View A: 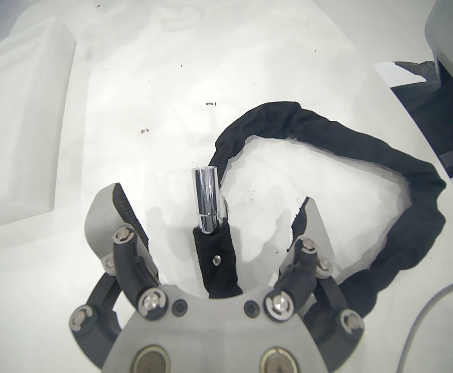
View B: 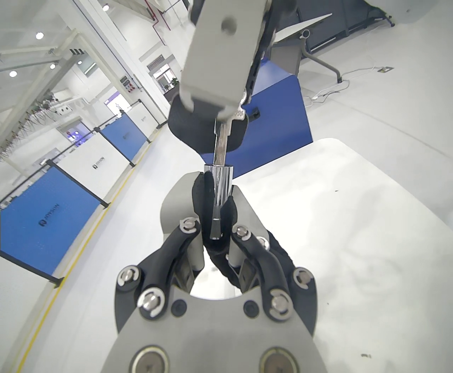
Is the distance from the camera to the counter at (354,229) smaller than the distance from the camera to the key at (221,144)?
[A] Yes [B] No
[B] No
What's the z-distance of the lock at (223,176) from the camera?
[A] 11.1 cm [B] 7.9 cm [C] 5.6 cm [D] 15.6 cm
[A] 11.1 cm
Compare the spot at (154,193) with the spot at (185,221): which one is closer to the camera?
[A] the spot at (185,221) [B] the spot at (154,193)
[A] the spot at (185,221)
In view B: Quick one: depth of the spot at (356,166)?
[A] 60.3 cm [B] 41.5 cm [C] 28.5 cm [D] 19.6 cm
[B] 41.5 cm
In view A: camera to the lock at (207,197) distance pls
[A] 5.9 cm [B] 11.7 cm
[B] 11.7 cm
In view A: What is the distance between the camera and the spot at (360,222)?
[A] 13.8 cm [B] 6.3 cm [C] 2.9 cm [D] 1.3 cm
[A] 13.8 cm
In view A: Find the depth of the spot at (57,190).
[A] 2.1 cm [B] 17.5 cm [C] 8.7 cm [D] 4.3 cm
[B] 17.5 cm
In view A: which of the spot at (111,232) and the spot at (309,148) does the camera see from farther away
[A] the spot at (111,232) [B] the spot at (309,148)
[B] the spot at (309,148)
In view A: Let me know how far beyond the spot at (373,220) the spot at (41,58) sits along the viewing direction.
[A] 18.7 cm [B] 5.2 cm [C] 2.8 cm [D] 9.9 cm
[B] 5.2 cm
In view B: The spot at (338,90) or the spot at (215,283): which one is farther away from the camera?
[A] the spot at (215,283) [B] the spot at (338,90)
[B] the spot at (338,90)
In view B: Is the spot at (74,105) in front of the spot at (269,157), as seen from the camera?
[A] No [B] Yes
[A] No
